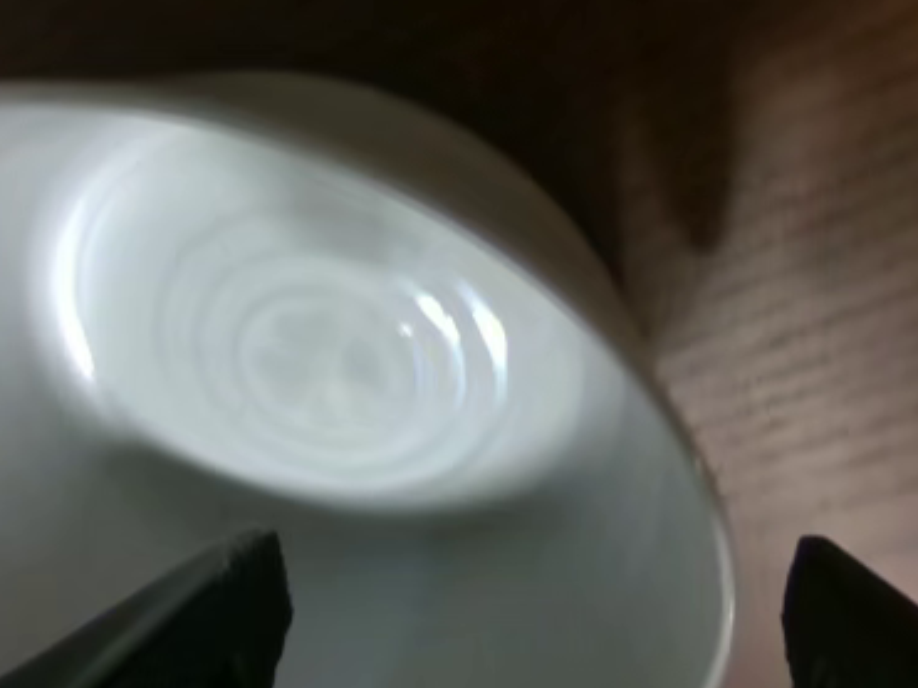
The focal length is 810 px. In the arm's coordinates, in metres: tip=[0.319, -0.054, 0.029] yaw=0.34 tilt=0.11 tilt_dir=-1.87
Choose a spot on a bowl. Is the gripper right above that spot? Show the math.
Bowl: at (285, 332)
Spot straight below the gripper: (542, 392)
Gap right in the picture: about -0.042 m
Gap up in the picture: about 0.008 m
Picture right, in the arm's axes = (cos(yaw), sin(yaw)) = (cos(0.34), sin(0.34)) = (0.943, 0.333)
Picture up, in the arm's axes = (-sin(yaw), cos(yaw)) = (-0.333, 0.943)
Move = gap right * picture right + gap up * picture up = -0.042 * (0.943, 0.333) + 0.008 * (-0.333, 0.943) = (-0.042, -0.006) m
New position = tip + move = (0.319, -0.054) + (-0.042, -0.006) = (0.277, -0.060) m
Length of the move = sqrt((-0.042)^2 + (-0.006)^2) = 0.042 m
Lined up (within 0.02 m)? 0.042 >= 0.02, so no
